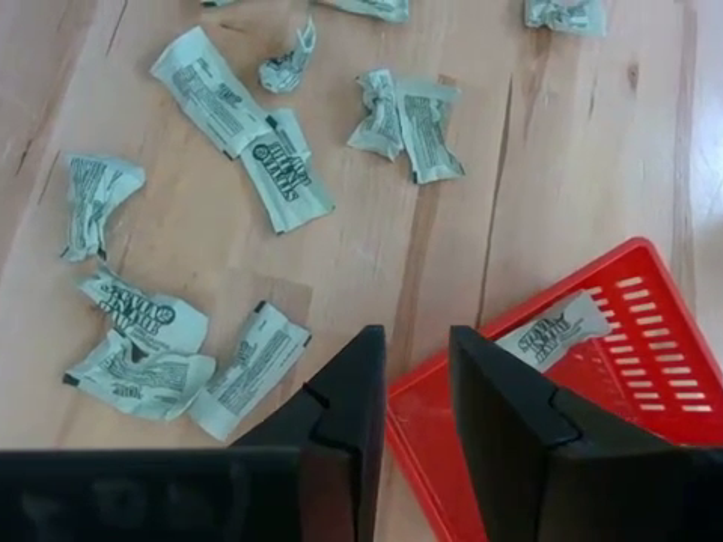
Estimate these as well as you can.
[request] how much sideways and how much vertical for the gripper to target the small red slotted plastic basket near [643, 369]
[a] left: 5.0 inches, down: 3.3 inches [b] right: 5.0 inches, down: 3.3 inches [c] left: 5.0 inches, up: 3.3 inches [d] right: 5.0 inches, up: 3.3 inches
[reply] b
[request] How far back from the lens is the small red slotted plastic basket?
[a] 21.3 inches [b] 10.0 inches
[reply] b
